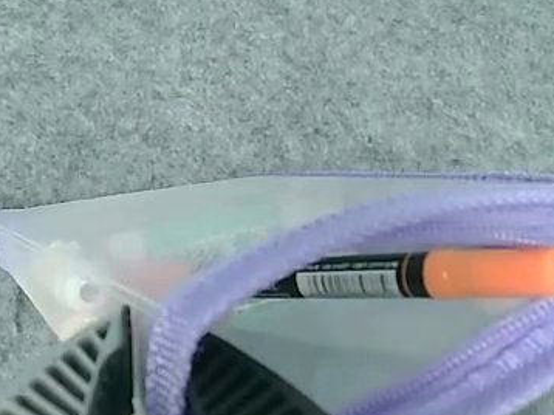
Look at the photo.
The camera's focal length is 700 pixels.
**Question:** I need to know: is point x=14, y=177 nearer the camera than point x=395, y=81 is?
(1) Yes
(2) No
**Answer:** 1

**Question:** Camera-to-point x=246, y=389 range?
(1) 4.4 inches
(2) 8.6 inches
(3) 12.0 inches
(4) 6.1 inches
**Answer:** 1

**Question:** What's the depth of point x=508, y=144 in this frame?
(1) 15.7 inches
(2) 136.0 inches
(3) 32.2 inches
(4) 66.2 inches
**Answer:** 1

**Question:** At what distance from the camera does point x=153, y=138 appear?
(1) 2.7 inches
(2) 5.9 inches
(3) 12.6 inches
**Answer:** 3

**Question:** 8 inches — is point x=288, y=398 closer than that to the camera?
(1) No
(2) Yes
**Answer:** 2

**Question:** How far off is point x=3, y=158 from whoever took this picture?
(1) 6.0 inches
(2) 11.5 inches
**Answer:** 2

